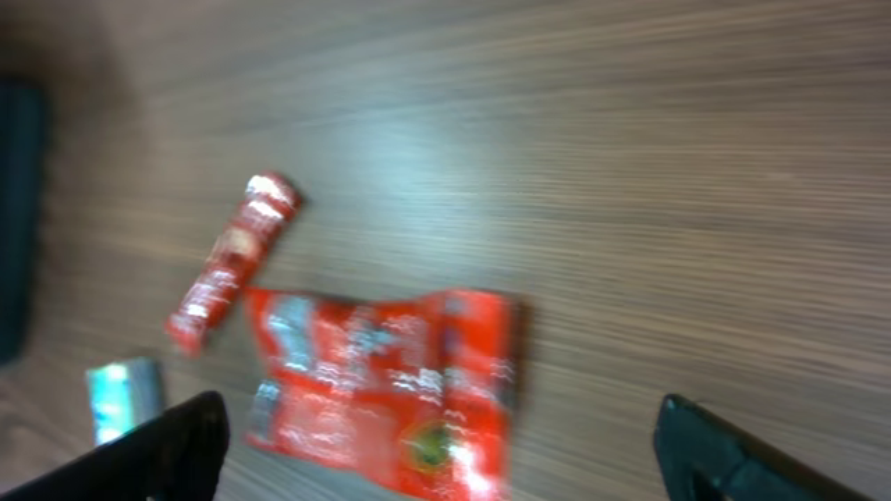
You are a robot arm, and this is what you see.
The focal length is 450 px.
the thin red foil sachet at 270,203 measured width - 3.3 cm
camera depth of the thin red foil sachet at 270,203 - 29.2 cm
